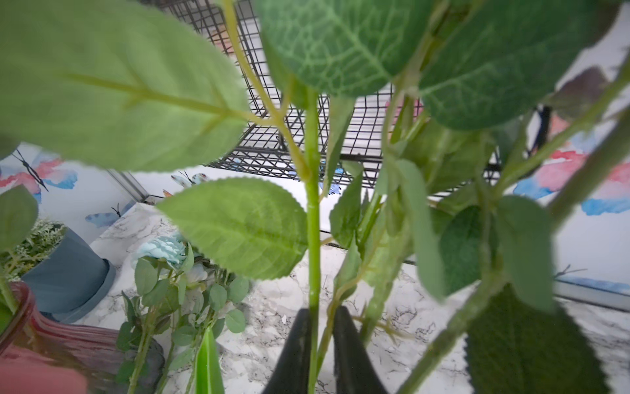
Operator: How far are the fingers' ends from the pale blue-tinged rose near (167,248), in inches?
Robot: About 13.7in.
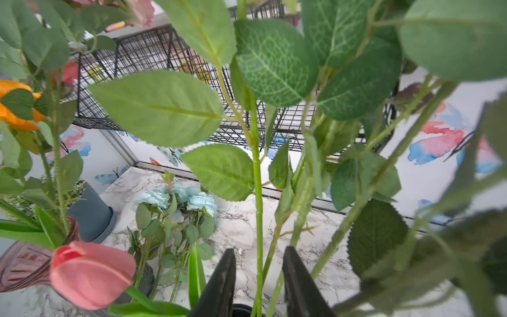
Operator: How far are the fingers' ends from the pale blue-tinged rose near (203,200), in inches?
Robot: About 14.7in.
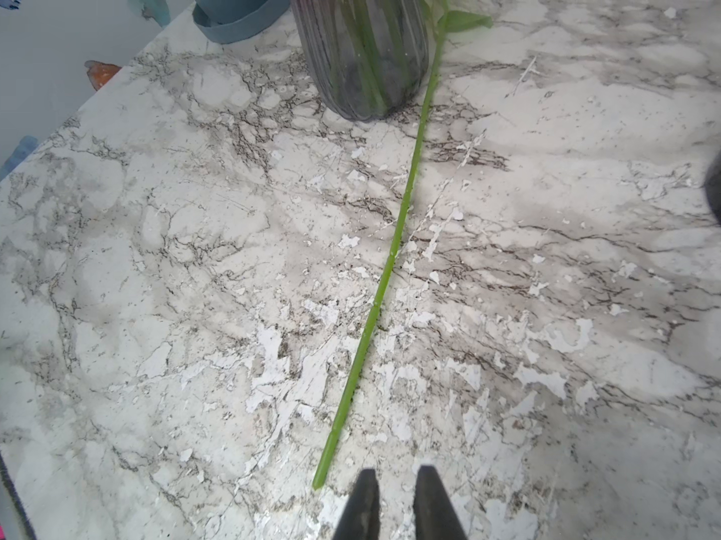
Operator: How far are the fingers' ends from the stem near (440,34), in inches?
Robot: About 14.1in.
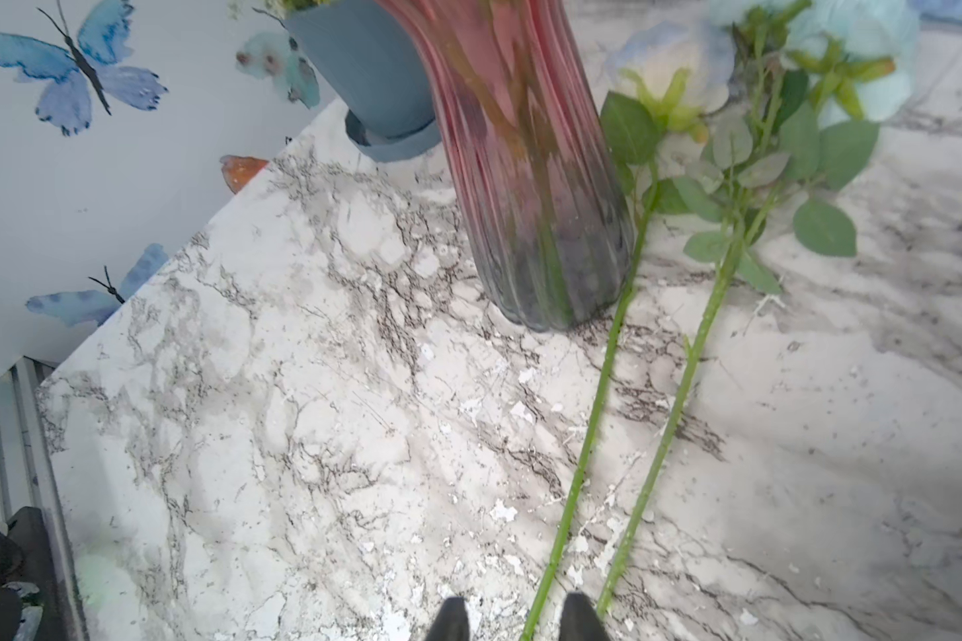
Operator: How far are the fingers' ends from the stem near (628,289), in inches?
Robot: About 9.6in.
